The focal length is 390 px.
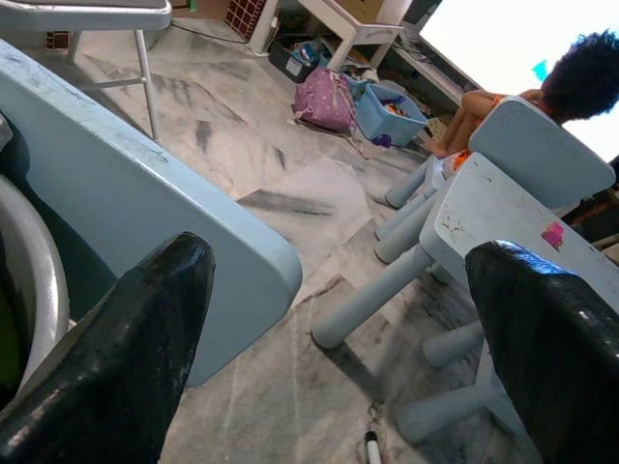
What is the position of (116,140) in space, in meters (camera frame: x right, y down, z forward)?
(-0.127, -0.058, 0.256)

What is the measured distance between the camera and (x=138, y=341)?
0.202 ft

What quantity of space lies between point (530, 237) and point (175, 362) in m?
1.03

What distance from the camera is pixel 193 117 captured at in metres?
1.39

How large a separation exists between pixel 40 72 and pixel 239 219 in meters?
0.17

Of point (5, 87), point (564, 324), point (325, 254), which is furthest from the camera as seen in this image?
point (325, 254)

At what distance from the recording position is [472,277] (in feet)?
0.33

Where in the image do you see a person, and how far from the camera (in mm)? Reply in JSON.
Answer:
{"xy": [580, 78], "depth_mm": 987}

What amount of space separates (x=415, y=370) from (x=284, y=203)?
0.67 m

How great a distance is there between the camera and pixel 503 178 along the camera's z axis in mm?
1097

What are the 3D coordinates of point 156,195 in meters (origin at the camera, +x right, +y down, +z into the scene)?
(-0.102, -0.022, 0.261)

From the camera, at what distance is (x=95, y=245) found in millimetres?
300

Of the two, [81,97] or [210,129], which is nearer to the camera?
[81,97]

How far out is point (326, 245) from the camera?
129.4 centimetres

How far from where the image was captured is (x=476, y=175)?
1.02m

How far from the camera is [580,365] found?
0.207 feet

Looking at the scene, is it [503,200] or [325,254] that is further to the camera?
[325,254]

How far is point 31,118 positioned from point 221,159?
3.528 ft
